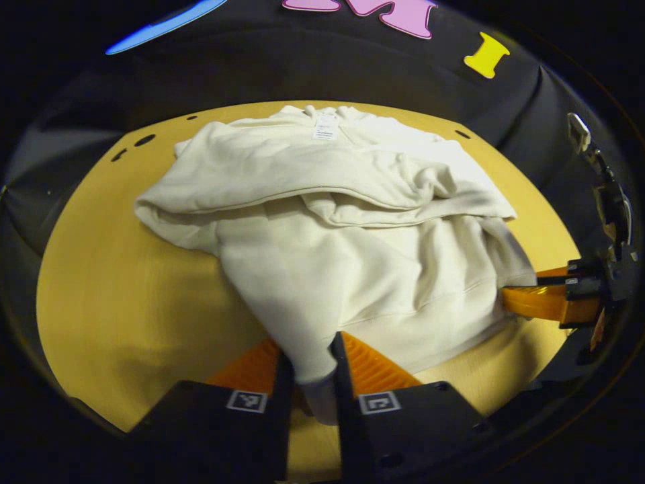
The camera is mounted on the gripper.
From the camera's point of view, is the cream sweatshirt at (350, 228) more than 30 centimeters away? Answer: No.
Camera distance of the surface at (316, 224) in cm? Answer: 18.7 centimeters.
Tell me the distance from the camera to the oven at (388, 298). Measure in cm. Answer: Not visible.
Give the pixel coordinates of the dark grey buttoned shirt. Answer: Not found.
